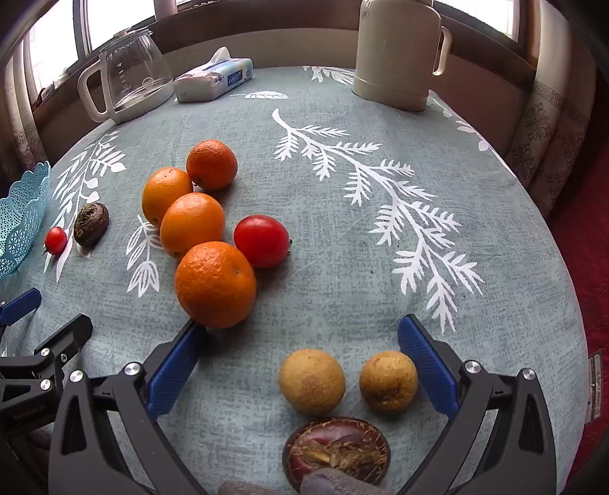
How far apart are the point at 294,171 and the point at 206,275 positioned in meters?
0.115

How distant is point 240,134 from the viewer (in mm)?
211

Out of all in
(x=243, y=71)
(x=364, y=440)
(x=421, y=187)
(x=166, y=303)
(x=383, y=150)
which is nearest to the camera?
(x=364, y=440)

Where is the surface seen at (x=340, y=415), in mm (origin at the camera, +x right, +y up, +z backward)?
(17, -72, -84)

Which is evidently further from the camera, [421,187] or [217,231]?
[421,187]

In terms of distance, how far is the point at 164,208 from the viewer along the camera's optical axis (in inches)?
5.04

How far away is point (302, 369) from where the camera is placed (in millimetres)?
79

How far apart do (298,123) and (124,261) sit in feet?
0.675

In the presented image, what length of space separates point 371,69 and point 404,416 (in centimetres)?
37.7

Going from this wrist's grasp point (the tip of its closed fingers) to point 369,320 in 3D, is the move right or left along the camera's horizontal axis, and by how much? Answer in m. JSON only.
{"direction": "right", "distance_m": 0.032}

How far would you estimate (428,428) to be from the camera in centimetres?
7.4

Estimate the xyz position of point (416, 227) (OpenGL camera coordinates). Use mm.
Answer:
(75, 16, -141)

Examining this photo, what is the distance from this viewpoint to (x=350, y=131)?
211mm

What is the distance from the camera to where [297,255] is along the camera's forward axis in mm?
131

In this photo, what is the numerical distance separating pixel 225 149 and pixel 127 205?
0.352 feet

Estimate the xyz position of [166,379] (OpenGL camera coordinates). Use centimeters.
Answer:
(-5.0, -4.7, -6.6)

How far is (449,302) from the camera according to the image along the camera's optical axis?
111 millimetres

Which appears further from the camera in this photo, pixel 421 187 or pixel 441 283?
pixel 421 187

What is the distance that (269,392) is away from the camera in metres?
0.091

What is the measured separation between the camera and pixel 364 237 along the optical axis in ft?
0.452

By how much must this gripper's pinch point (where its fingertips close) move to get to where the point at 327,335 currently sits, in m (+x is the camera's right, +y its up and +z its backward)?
(0.011, -0.004, 0.023)

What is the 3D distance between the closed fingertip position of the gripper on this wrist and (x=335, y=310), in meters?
0.024

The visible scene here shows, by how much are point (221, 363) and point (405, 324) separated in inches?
3.52

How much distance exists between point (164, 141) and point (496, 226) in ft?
1.145

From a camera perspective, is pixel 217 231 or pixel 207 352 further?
pixel 217 231

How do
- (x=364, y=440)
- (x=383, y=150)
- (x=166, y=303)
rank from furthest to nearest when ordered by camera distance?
1. (x=383, y=150)
2. (x=166, y=303)
3. (x=364, y=440)

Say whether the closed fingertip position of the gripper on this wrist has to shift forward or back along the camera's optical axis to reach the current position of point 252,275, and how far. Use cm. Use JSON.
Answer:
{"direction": "back", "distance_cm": 2.4}
